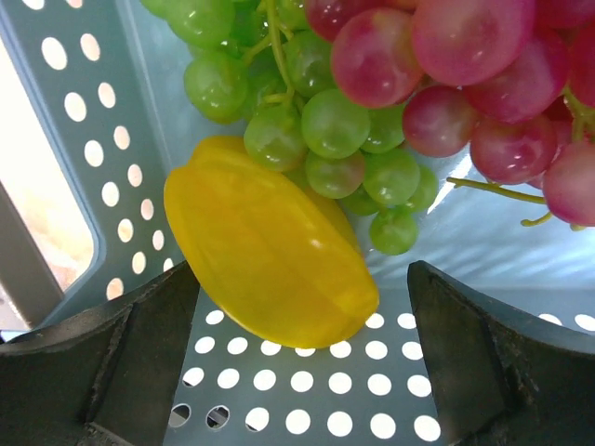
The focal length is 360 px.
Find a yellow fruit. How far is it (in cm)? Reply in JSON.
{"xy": [271, 250], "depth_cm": 12.3}
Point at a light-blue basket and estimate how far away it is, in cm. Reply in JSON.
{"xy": [112, 149], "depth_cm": 14.1}
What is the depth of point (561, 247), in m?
0.16
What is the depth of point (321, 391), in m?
0.14
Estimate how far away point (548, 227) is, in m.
0.15
